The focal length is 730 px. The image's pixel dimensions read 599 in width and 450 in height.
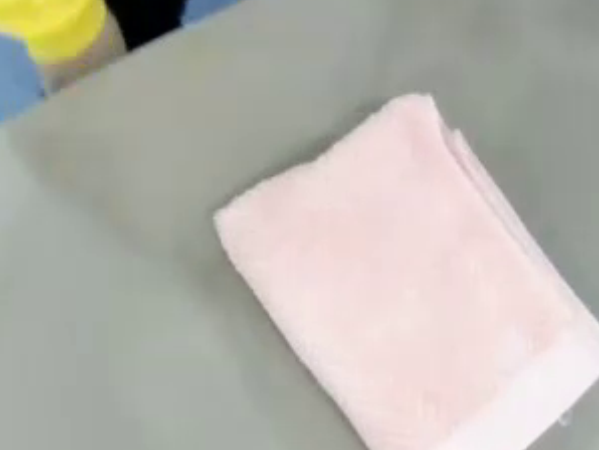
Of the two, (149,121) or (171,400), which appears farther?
(149,121)

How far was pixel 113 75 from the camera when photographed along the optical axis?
0.600 meters

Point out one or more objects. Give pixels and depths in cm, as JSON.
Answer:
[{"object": "towel", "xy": [417, 294], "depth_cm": 50.0}]

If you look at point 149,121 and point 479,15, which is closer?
point 149,121

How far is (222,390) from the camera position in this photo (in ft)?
1.693

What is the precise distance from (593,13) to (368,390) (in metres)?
0.486

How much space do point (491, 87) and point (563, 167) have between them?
0.098m

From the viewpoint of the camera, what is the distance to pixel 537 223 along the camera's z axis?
603 millimetres

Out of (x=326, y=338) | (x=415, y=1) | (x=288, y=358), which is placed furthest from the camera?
(x=415, y=1)

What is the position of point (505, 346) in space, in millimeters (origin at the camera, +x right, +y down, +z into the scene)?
(146, 84, 496)

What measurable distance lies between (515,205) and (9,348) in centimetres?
42.6

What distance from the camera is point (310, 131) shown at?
1.978 ft

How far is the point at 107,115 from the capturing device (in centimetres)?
58.5

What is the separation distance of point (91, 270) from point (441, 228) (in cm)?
26.2

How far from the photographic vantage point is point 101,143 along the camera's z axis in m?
0.575

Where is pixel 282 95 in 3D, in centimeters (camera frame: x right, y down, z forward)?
(-1.4, -11.0, 61.3)

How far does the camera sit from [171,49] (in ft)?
2.021

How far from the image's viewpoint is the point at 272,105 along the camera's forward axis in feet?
1.993
